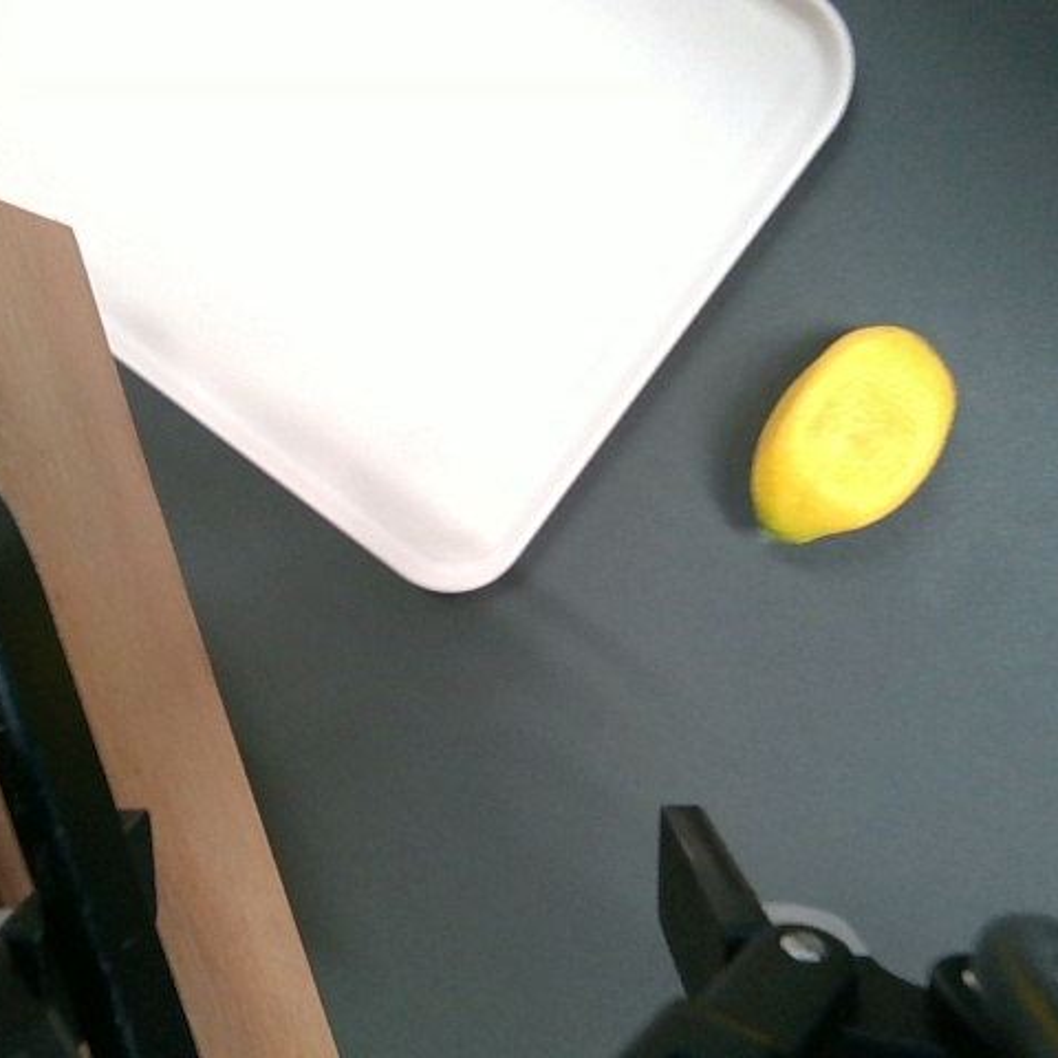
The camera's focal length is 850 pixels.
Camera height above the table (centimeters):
35.5
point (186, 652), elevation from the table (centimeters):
16.6
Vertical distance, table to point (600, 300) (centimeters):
0.0
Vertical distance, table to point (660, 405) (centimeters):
0.0
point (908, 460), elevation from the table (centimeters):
4.1
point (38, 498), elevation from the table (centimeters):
19.8
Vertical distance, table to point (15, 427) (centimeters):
19.7
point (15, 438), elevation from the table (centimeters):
19.8
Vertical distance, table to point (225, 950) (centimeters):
19.4
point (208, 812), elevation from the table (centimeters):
18.1
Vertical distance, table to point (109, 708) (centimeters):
20.1
